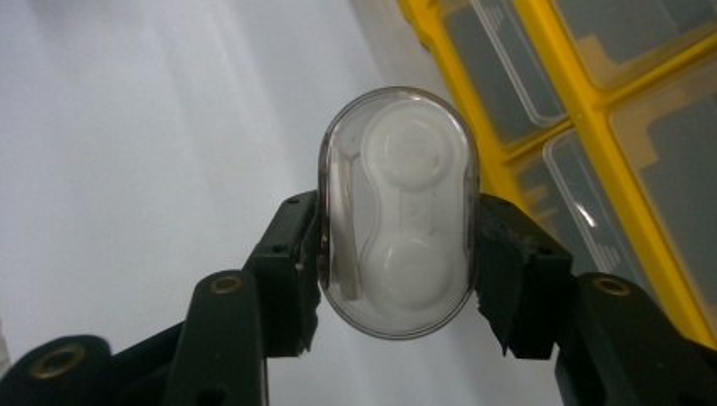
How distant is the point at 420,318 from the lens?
0.267ft

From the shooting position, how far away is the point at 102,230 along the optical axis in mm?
261

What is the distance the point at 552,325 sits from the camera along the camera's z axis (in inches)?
2.80

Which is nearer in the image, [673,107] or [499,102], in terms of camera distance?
[673,107]

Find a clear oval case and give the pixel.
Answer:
(396, 210)

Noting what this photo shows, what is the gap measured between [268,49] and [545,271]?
0.881 ft

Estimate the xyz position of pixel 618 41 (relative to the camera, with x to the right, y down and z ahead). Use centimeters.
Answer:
(9.8, -6.1, 13.6)

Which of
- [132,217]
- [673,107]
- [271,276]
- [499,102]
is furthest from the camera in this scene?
[132,217]

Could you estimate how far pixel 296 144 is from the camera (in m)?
0.270

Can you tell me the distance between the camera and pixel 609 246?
160 millimetres

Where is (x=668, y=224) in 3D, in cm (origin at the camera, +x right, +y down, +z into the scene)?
(12.0, 0.8, 14.0)

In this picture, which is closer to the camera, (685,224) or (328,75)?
(685,224)

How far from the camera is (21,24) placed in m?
0.279

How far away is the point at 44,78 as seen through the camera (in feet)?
0.899

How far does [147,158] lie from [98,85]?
6.9cm

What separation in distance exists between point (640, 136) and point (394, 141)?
0.117 m

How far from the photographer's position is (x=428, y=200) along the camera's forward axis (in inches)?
3.20

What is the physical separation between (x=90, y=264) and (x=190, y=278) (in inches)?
2.83
